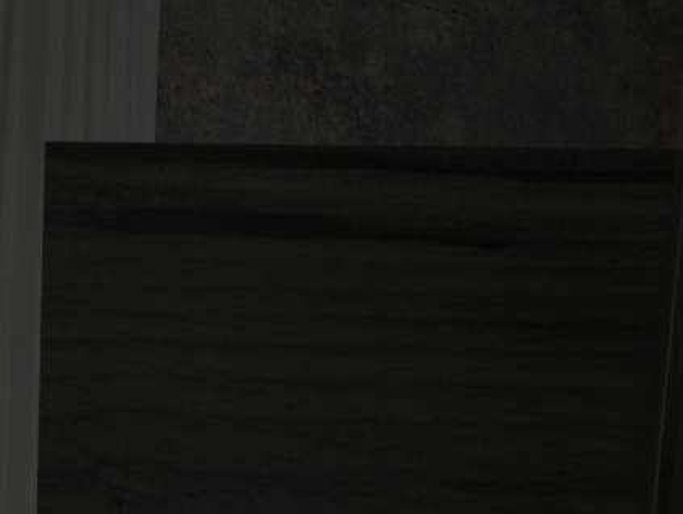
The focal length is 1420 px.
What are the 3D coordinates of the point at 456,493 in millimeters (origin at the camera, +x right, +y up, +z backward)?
(32, -67, -405)

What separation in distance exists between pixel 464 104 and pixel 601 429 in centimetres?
938

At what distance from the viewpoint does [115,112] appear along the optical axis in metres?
8.14

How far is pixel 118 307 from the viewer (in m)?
0.40

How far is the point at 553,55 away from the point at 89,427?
10071mm

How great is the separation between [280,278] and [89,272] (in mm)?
55

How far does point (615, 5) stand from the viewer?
1071cm

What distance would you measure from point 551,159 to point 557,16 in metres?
10.2

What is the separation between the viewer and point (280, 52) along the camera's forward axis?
29.7ft

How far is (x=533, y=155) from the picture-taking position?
1.36 feet

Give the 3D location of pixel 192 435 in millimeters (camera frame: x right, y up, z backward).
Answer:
(-42, -51, -402)

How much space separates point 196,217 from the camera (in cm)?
41

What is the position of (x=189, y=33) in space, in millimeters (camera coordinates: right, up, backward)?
(-939, 1375, -8757)

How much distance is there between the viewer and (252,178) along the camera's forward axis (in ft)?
1.34

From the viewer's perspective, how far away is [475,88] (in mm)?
9792

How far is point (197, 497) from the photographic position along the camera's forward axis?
0.40 meters

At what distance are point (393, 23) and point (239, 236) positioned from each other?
9.33m

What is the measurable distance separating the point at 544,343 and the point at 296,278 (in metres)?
0.07
